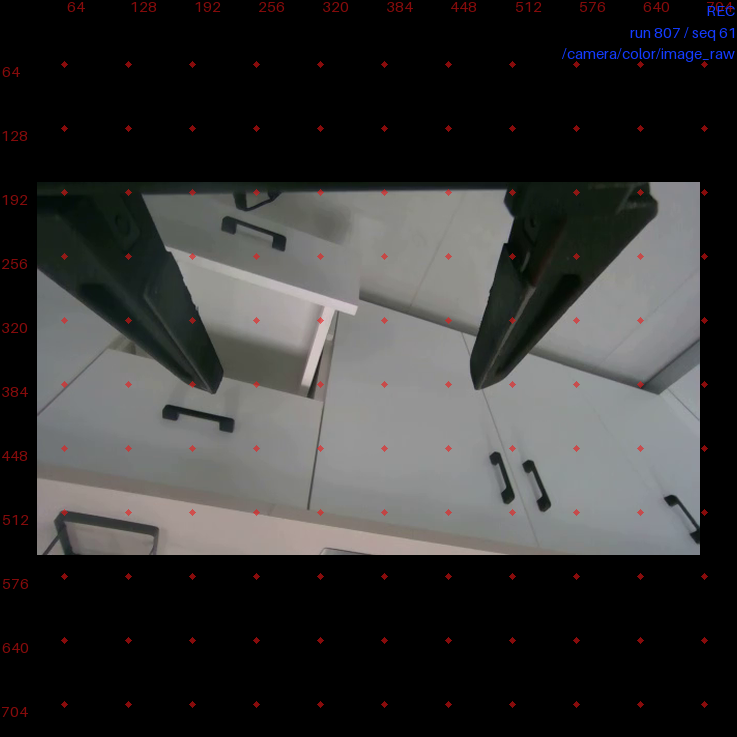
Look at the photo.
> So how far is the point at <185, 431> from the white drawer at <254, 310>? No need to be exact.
About 304 mm.
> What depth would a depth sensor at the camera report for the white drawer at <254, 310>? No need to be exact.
Roughly 720 mm.
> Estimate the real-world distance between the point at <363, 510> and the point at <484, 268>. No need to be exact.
I get 813 mm.
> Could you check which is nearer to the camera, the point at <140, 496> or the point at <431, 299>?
That would be the point at <140, 496>.
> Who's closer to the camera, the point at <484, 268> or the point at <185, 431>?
That's the point at <185, 431>.
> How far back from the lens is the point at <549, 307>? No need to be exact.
I'd say 88 mm.
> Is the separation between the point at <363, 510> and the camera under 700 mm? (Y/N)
Y
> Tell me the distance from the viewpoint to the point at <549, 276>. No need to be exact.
79 mm or so.
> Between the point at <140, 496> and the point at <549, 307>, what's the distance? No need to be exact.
I'd say 490 mm.
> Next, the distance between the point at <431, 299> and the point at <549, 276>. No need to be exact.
Roughly 1044 mm.
